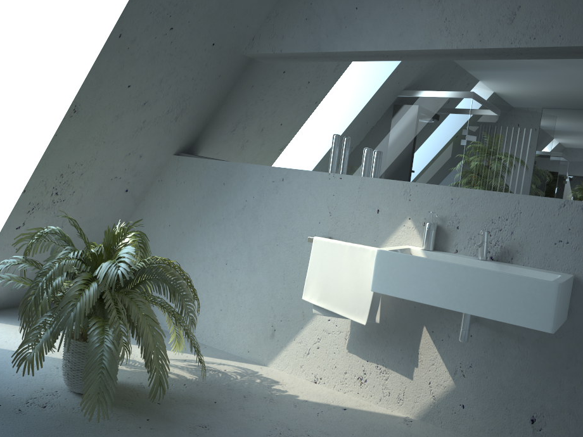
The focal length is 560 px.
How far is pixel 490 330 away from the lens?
274 centimetres

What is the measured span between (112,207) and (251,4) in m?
1.67

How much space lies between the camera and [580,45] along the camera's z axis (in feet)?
8.29

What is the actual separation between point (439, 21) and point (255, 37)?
1.18 meters

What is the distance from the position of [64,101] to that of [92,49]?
34 cm

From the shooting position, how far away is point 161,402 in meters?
2.76

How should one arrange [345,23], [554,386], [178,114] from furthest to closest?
[178,114] → [345,23] → [554,386]

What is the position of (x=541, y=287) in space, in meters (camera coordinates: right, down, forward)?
(1.00, 0.28, 2.24)

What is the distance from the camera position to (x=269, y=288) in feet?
11.3

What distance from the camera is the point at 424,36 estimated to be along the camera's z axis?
2920mm

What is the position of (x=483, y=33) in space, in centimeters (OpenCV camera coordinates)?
(94, -91, 276)

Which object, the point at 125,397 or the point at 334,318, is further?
the point at 334,318

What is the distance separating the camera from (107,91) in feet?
10.2

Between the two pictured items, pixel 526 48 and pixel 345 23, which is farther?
pixel 345 23

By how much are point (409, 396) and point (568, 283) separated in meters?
1.04

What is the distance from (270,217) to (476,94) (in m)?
1.37

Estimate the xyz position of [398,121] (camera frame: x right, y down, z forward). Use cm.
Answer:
(59, -54, 313)

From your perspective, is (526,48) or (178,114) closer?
(526,48)

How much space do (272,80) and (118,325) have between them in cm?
190

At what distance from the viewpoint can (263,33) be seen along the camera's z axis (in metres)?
3.48

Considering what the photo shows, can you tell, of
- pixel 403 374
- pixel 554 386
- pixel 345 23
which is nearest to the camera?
pixel 554 386

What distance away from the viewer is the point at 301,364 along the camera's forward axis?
333 cm

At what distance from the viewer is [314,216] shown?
3.28 m
